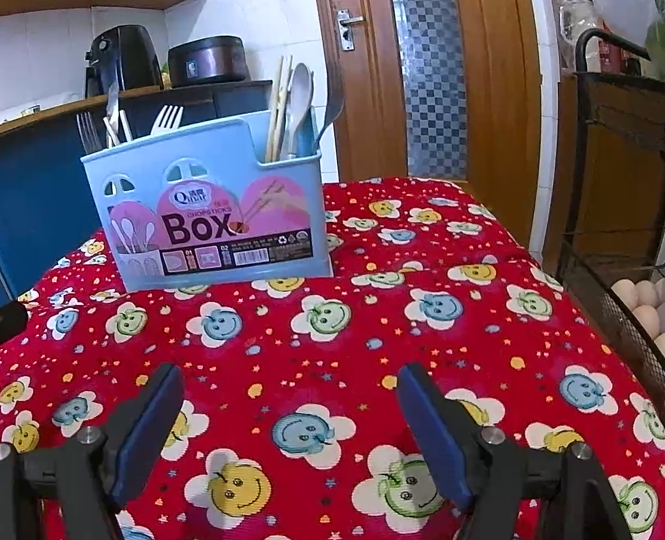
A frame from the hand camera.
I'm wondering how far the red cloth at <344, 364> is from the blue box at <210, 219>.
=> 0.140 m.
Looking at this photo, would you say the red cloth at <344, 364> is nearer to the camera than the point at <436, 500>? Reply YES or NO.
=> NO.
what depth is the point at <400, 262> at
=> 0.291 m.
What's the range from the camera to the blue box at <210, 219>?
=> 0.237 m.
Depth ordering question: the spoon at <301, 97> in front of the point at <194, 441> relative to the camera? Reply YES or NO.
=> NO.
Of the two, the point at <459, 72> and the point at <198, 346>, which one is farther back?
=> The point at <459, 72>.
What depth would a depth sensor at the camera report for the point at <146, 170>?
=> 0.215 m.
How distant is the point at <194, 441> from the spoon at <301, 97>?
=> 0.253 m.
